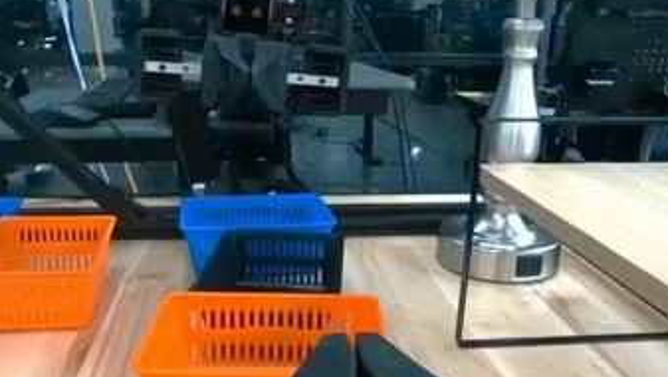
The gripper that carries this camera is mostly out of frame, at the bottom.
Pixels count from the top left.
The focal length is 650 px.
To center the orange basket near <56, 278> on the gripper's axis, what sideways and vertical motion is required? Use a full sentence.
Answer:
To center the orange basket near <56, 278> on the tool axis, the gripper moves 19.9cm to the left and 14.0cm down.
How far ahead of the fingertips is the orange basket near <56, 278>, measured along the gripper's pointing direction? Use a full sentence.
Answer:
Projected onto the approach axis, the distance from the fingertips to the orange basket near <56, 278> comes to 36.6cm.
